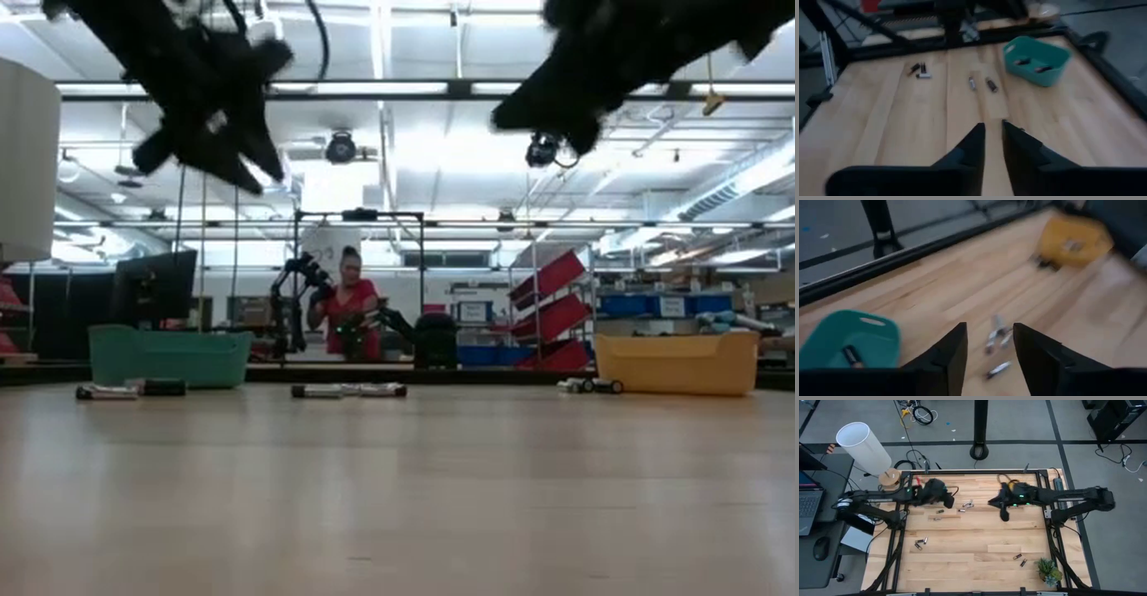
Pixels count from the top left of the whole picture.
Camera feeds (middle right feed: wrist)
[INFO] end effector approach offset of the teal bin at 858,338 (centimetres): 14
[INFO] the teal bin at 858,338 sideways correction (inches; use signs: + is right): -7
